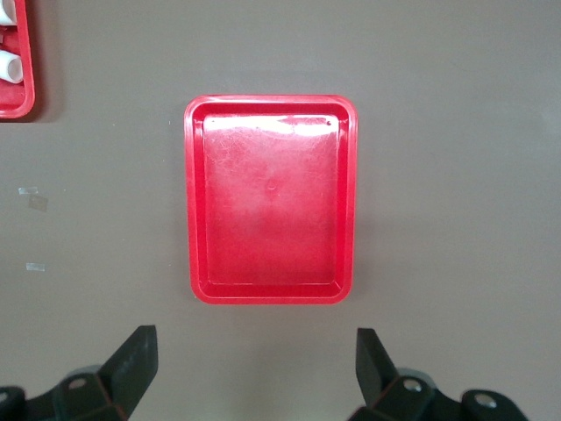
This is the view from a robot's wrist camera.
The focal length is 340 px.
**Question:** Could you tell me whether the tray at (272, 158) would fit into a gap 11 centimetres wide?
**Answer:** No

